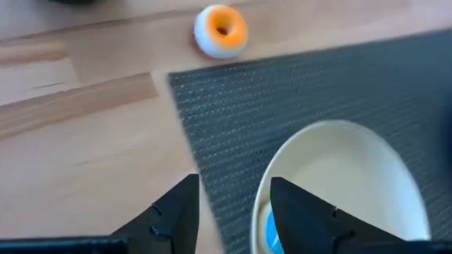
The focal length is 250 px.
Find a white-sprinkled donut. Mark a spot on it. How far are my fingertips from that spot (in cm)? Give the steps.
Where the fingertips would meet: pixel (239, 187), depth ≈ 11.0 cm
White-sprinkled donut: pixel (221, 29), depth ≈ 22.7 cm
Ahead = object depth - fingertip depth = 22.7 - 11.0 = 11.7 cm
Right of the fingertips ≈ -0.5 cm
Down from the fingertips ≈ -12.1 cm
Distance = √(ahead² + right² + down²) = √(11.7² + (-0.5)² + (-12.1)²) = 16.8 cm
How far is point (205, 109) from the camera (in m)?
0.221
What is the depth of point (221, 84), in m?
0.235
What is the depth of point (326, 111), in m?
0.287
